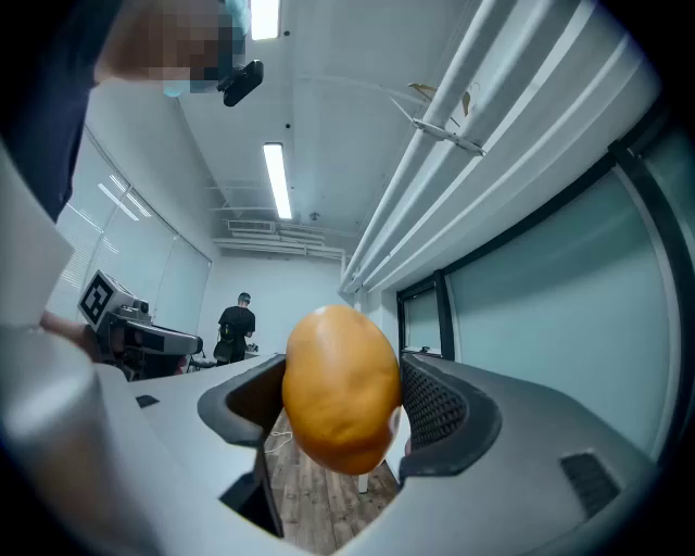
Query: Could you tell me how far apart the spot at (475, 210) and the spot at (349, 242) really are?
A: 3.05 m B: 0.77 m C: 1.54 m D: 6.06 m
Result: A
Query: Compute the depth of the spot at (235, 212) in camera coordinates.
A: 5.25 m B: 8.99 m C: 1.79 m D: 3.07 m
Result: D
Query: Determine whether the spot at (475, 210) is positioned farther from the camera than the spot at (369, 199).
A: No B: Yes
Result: A
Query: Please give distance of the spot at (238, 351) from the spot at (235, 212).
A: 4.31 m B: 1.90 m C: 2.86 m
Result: C
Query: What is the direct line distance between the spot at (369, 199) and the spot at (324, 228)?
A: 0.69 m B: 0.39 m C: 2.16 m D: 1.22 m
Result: D
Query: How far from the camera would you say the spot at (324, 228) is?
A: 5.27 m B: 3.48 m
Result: B
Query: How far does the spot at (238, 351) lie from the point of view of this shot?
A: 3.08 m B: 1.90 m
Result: B
